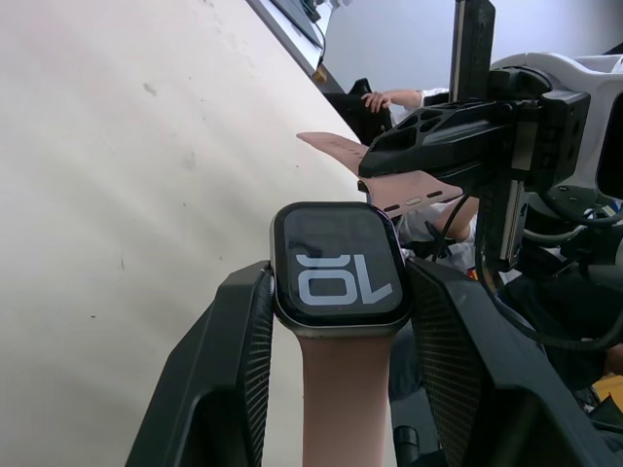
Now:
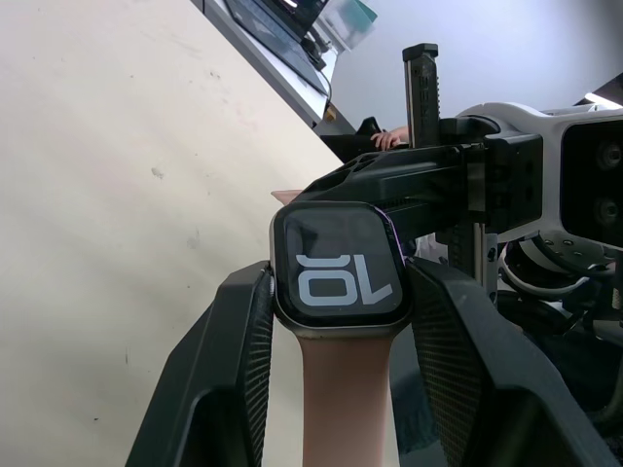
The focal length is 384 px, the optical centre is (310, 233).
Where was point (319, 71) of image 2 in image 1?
[314, 23]
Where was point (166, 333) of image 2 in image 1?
[181, 273]
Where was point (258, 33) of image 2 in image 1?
out of view
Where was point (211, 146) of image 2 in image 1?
[213, 86]
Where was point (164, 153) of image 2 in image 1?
[167, 88]
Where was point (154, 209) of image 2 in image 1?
[160, 146]
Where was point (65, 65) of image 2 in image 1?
out of view
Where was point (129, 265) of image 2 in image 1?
[140, 202]
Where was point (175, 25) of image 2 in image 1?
out of view
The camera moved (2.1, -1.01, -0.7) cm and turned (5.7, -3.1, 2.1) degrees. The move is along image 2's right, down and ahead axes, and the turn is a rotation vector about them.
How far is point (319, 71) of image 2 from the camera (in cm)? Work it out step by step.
Match in image 1: (314, 23)
Lens distortion: small
Corrected for the turn = (314, 23) rotated by (-5.7, 3.1, -2.1) degrees = (327, 70)
Parallax in x = 327 - 319 = 8 px, too small to triangulate
Estimated depth ≈ 101.9 cm
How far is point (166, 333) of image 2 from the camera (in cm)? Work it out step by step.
Match in image 1: (181, 273)
Lens distortion: small
Corrected for the turn = (181, 273) rotated by (-5.7, 3.1, -2.1) degrees = (204, 316)
Parallax in x = 204 - 166 = 38 px
Pixels from centre = 204 - 310 = -106 px
Depth = (focal length · move right - pixels from centre · move ahead) / parallax = (384 · 2.1 - (-106) · (-0.7)) / 38 = (806.4 - 74.2) / 38 = 732.2 / 38 = 19.3 cm
